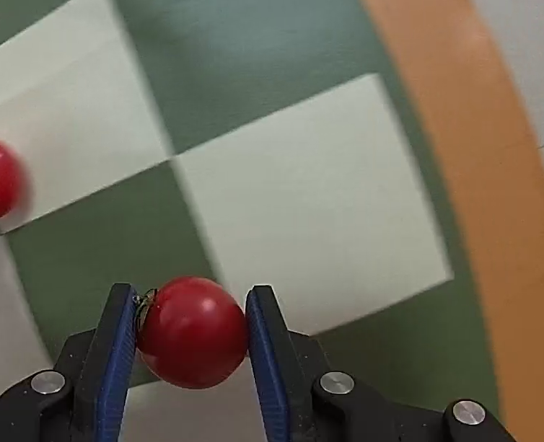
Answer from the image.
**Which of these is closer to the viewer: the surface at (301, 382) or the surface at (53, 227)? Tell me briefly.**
The surface at (301, 382) is closer to the camera.

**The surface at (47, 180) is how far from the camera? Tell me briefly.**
Its depth is about 16.9 centimetres.

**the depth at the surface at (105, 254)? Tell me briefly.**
It's about 16.7 centimetres away.

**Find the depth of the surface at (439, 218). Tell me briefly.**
I'd say 15.3 centimetres.

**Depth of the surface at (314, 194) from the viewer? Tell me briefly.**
About 15.8 centimetres from the camera.

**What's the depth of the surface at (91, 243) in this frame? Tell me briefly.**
Roughly 16.7 centimetres.

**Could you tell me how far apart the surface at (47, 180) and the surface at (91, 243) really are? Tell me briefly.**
Estimated: 3.4 centimetres.

